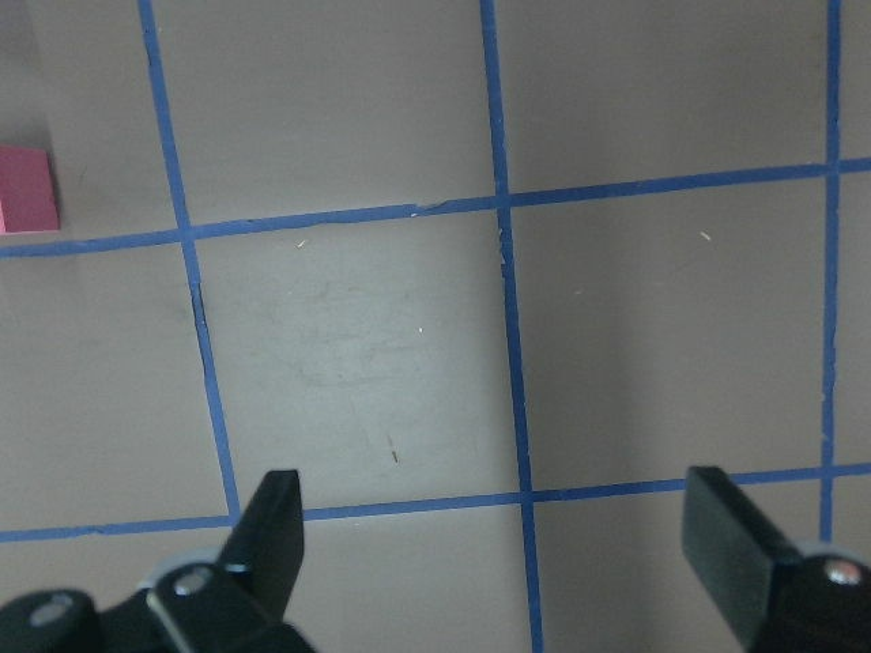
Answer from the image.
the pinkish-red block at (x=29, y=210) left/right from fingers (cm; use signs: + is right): -32
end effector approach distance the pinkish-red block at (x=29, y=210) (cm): 30
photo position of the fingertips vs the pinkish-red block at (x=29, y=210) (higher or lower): lower
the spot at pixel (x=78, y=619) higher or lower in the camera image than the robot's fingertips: lower
